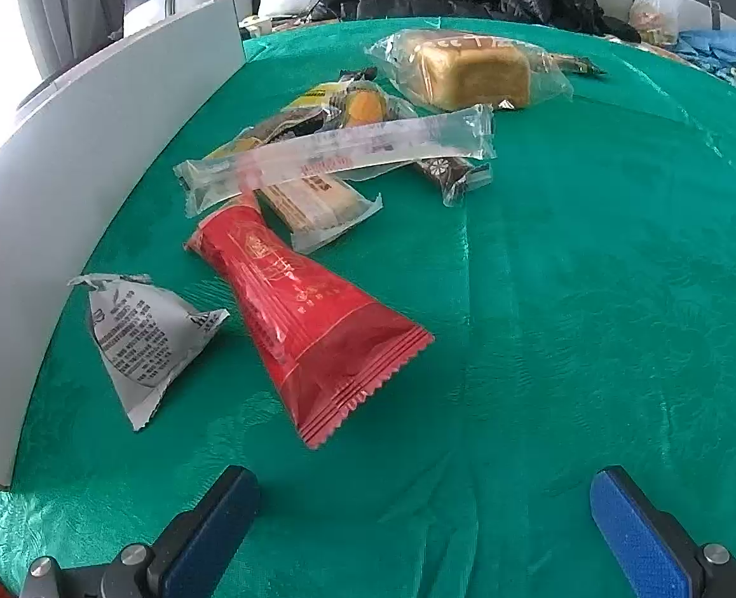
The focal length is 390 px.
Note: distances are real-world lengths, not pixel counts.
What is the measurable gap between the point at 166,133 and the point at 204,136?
1.24 inches

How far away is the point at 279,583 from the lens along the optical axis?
88 millimetres

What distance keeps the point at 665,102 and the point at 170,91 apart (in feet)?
1.465

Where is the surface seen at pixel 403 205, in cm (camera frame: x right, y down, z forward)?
(1.6, -4.3, 17.8)

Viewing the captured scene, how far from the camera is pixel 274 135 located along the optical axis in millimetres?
213

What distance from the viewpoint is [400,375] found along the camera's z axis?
0.408ft

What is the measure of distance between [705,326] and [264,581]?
0.192m

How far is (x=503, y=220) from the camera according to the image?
0.165 m

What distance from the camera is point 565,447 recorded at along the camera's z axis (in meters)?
0.102

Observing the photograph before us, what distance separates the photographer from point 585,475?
0.312ft

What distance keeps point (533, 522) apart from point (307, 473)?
68 mm

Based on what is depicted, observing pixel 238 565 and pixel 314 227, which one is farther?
pixel 314 227

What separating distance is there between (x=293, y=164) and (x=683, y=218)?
0.205m

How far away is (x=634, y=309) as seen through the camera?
0.425 ft

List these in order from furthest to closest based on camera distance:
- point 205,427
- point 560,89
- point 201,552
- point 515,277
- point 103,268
1. point 560,89
2. point 103,268
3. point 515,277
4. point 205,427
5. point 201,552

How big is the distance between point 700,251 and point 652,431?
115 mm

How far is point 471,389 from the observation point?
0.118m

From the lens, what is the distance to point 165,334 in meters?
0.119

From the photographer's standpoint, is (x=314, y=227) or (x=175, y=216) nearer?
(x=314, y=227)

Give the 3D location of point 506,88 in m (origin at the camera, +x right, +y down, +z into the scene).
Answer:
(0.086, -0.146, 0.226)

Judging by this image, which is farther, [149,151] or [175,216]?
[149,151]

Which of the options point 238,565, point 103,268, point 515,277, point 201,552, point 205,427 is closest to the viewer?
point 201,552

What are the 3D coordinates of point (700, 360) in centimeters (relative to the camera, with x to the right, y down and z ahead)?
(12.9, 1.9, 11.2)
